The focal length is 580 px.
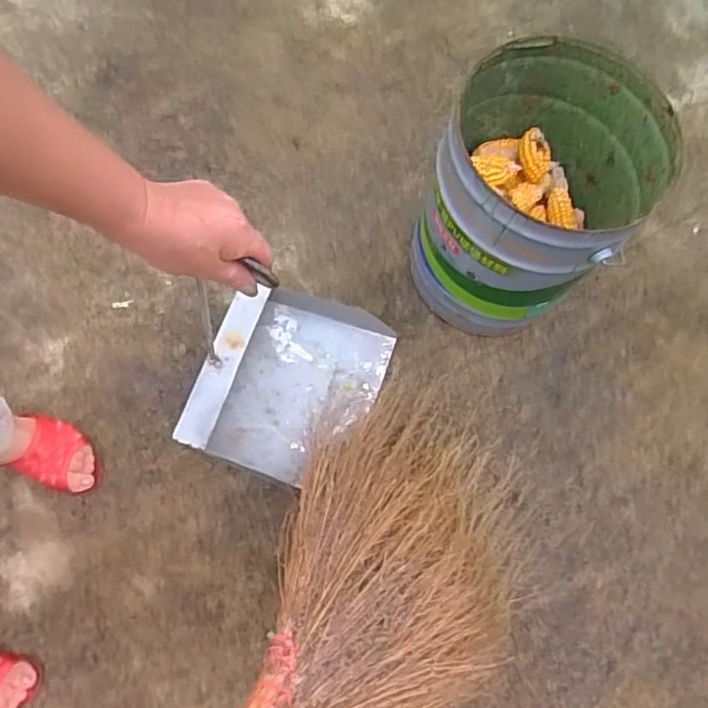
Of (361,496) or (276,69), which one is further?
(276,69)

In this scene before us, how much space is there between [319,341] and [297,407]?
11.5cm

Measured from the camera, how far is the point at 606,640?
2.796 ft

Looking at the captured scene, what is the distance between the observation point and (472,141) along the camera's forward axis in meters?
0.902

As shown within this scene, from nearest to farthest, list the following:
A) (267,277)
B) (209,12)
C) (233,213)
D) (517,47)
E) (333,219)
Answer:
(233,213) < (267,277) < (517,47) < (333,219) < (209,12)

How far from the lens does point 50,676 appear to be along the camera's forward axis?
812mm

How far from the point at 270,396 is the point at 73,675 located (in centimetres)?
47.8

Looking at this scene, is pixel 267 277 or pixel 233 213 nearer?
pixel 233 213

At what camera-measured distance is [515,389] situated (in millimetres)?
961

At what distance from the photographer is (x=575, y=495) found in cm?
90.9

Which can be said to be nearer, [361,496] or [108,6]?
[361,496]

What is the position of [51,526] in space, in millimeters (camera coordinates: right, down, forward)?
(-446, 255, 854)

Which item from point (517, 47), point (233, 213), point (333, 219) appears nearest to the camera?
point (233, 213)

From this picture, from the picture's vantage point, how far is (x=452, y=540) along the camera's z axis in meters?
0.805

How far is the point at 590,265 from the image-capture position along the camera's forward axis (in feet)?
2.443

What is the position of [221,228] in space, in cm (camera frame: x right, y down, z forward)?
(-9.0, -8.5, 39.2)

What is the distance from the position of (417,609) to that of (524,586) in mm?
247

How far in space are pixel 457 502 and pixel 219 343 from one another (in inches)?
16.76

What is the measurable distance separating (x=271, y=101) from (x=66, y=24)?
0.441m

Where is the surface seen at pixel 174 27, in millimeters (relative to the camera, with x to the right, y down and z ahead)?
(-357, -649, 1151)

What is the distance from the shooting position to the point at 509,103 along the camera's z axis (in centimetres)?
83.1

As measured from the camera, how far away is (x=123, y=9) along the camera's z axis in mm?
1166

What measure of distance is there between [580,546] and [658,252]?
539 mm
